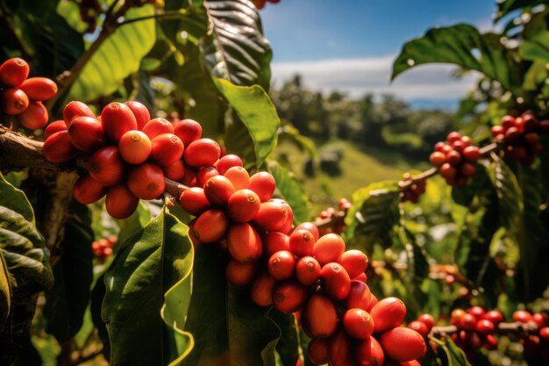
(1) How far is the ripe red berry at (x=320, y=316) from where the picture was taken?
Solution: Close to 0.135 m.
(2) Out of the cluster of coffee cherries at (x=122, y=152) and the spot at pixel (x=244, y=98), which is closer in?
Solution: Going with the cluster of coffee cherries at (x=122, y=152).
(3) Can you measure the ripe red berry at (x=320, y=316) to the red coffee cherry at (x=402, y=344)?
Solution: Estimated: 0.028 m.
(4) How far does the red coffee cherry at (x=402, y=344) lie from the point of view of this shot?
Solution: About 0.135 m.
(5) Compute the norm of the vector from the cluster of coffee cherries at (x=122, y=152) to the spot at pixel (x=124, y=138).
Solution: The distance is about 0.005 m.
